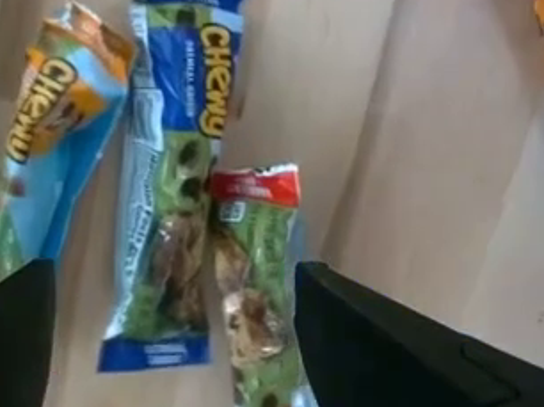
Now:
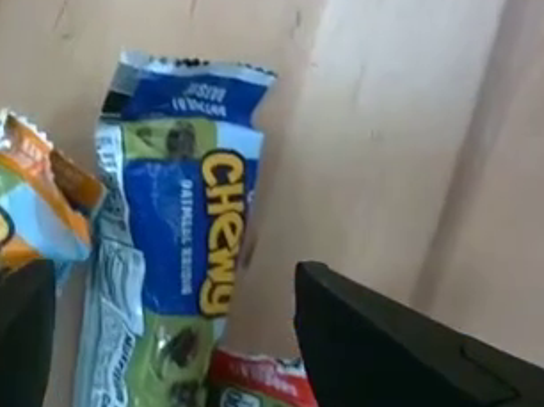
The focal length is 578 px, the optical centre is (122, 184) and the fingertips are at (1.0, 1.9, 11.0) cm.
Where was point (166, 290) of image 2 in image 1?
[176, 113]
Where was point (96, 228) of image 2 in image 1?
[132, 78]
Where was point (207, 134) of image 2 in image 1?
[204, 14]
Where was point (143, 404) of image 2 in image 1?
[163, 196]
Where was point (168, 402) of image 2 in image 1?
[180, 194]
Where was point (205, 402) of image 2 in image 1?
[208, 205]
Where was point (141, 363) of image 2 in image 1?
[162, 169]
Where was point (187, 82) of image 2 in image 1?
out of view
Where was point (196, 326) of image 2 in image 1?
[198, 140]
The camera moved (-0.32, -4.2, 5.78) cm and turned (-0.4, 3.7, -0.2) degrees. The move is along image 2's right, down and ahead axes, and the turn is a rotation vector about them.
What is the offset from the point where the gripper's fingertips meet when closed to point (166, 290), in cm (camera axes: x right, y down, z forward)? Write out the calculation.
Match in image 1: (176, 113)
Lens distortion: small
Without the rotation = (176, 113) rotated by (0.4, -3.7, 0.2) degrees = (139, 109)
Disparity in y = 109 - 290 = -181 px
Pixels from centre = 109 - 184 = -75 px
Depth = (focal length * move down - pixels from centre * move ahead) / disparity = (578 * (-4.2) - (-75) * 5.78) / (-181) = (-2427.6 - (-433.5)) / (-181) = -1994.1 / (-181) = 11.0 cm
Right of the camera = (x - centre x) * depth / focal length = (166 - 122) * 11.0 / 578 = 0.8 cm
Down from the camera = (y - centre y) * depth / focal length = (290 - 184) * 11.0 / 578 = 2.0 cm
From the fingertips = (right, down, depth) - fingertips = (0.8, 2.0, 11.0) - (1.0, 1.9, 11.0) = (-0.2, 0.1, 0.0) cm
Between the fingers? yes
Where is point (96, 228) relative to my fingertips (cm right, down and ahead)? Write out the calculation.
Match in image 1: (132, 78)
Lens distortion: small
Without the rotation = (132, 78) rotated by (0.4, -3.7, 0.2) degrees = (95, 74)
Disparity in y = 74 - 228 = -154 px
Pixels from centre = 74 - 184 = -110 px
Depth = (focal length * move down - pixels from centre * move ahead) / disparity = (578 * (-4.2) - (-110) * 5.78) / (-154) = (-2427.6 - (-635.8)) / (-154) = -1791.8 / (-154) = 11.6 cm
Right of the camera = (x - centre x) * depth / focal length = (96 - 122) * 11.6 / 578 = -0.5 cm
Down from the camera = (y - centre y) * depth / focal length = (228 - 184) * 11.6 / 578 = 0.9 cm
From the fingertips = (right, down, depth) - fingertips = (-0.5, 0.9, 11.6) - (1.0, 1.9, 11.0) = (-1.5, -1.0, 0.6) cm
Between the fingers? maybe
